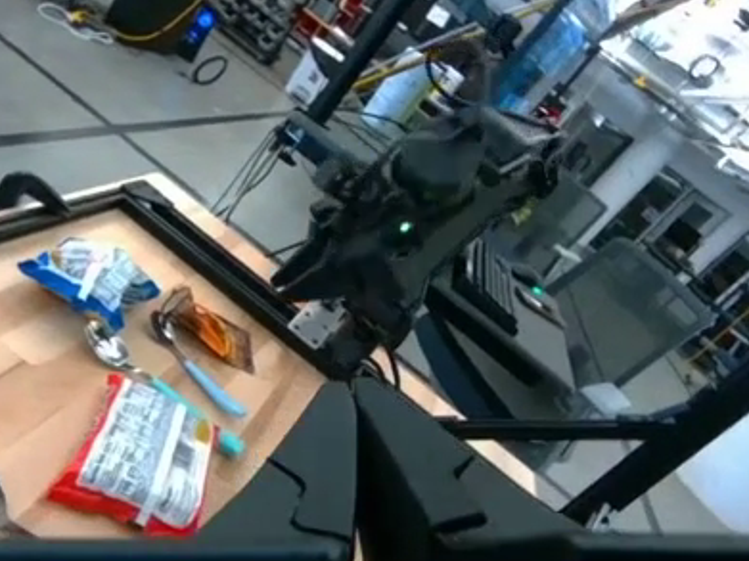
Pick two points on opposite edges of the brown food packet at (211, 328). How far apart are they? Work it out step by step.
Physical span ~ 12.6 cm
Edges: (169, 297), (252, 359)
Span in pixels = sqrt((252 - 169)**2 + (359 - 297)**2) = 104 px
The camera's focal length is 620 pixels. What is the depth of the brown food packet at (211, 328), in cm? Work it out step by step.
Distance = focal length * physical span / span in pixels = 620 * 12.6 / 104 = 75.1 cm
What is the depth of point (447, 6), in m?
1.31
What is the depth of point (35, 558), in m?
0.04
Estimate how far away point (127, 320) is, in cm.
66.3
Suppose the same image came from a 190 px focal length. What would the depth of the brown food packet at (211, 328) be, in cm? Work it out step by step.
Distance = focal length * physical span / span in pixels = 190 * 12.6 / 104 = 23.0 cm
